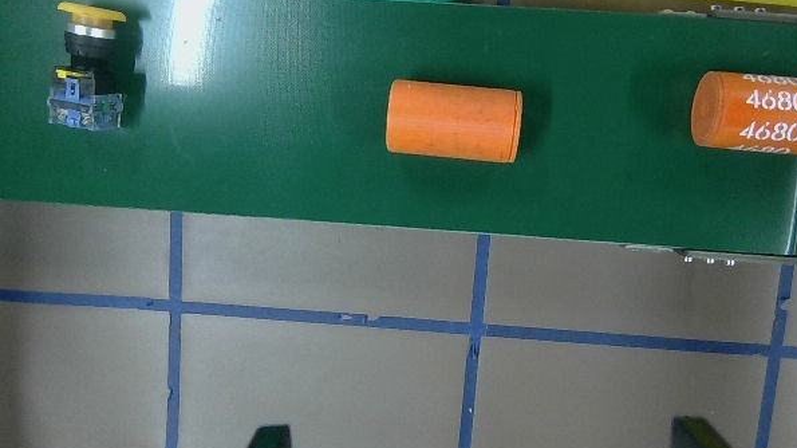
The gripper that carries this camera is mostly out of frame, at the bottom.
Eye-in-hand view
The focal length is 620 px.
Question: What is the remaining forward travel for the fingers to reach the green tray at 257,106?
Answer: 267 mm

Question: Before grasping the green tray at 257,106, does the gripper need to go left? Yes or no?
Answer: Yes

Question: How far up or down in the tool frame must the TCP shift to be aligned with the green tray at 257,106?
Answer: Up by 98 mm

